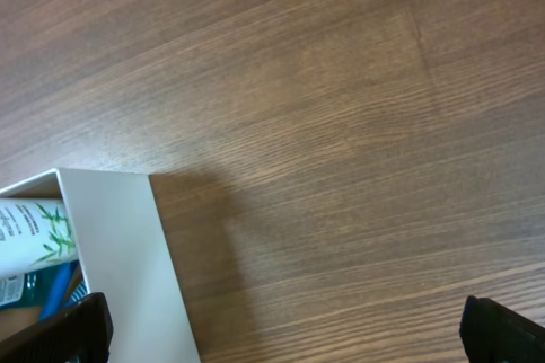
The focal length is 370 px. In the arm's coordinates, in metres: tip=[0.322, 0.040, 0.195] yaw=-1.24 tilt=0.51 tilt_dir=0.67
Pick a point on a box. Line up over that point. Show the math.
Box: at (112, 213)
Where the gripper would land: (343, 234)
Gap right in the image ≈ -0.168 m
Gap up in the image ≈ 0.016 m
Image right, in the arm's axes = (cos(yaw), sin(yaw)) = (cos(-1.24), sin(-1.24)) = (0.325, -0.946)
Image up, in the arm's axes = (-sin(yaw), cos(yaw)) = (0.946, 0.325)
Move = gap right · image right + gap up · image up = -0.168 · (0.325, -0.946) + 0.016 · (0.946, 0.325) = (-0.039, 0.164) m
New position = tip + move = (0.322, 0.040) + (-0.039, 0.164) = (0.283, 0.204) m
Length of the move = √((-0.039)² + 0.164²) = 0.169 m
Lined up already (within 0.02 m)? 0.169 ≥ 0.02, so no
